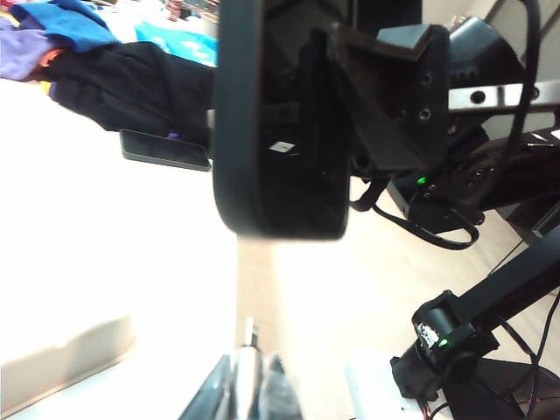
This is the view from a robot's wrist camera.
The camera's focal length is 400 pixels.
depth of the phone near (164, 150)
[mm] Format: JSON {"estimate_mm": 717}
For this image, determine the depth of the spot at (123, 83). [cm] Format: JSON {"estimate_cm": 73.2}
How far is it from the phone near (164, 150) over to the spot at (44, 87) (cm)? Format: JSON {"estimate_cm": 24.2}
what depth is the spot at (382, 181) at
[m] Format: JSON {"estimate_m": 0.201}
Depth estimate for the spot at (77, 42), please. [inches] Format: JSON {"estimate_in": 27.5}
